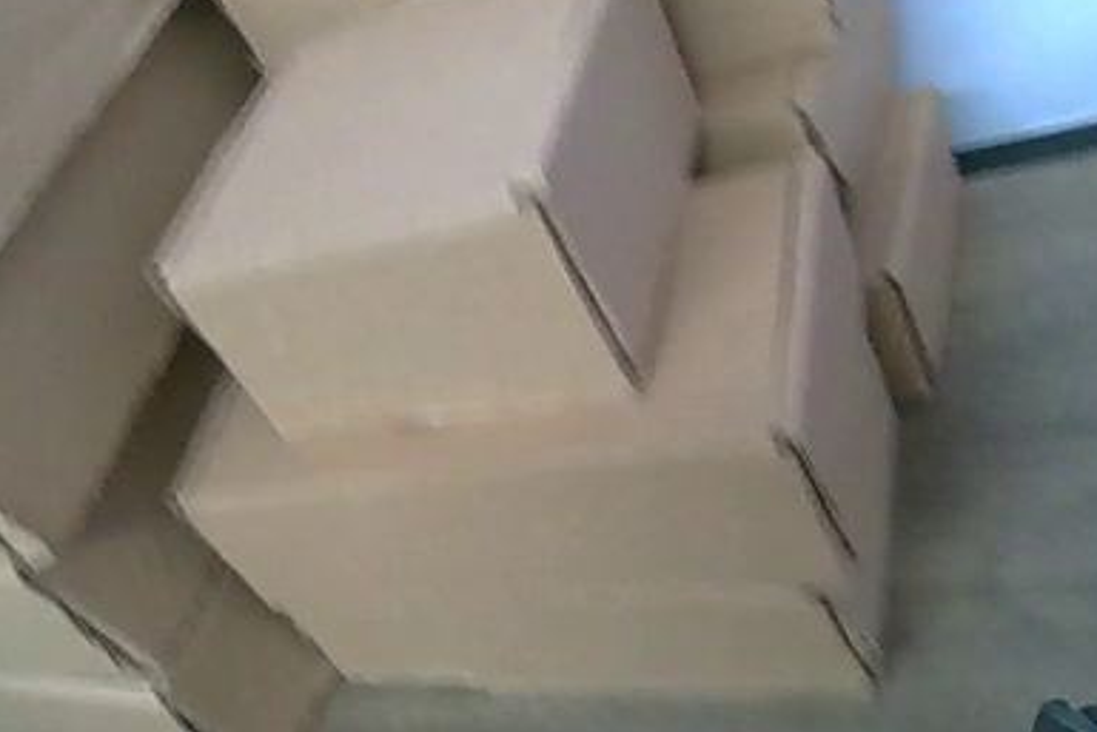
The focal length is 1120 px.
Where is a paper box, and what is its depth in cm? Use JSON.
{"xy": [904, 217], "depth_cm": 33.3}
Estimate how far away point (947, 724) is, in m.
0.282
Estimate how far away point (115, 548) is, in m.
0.323
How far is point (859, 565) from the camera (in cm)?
28.4
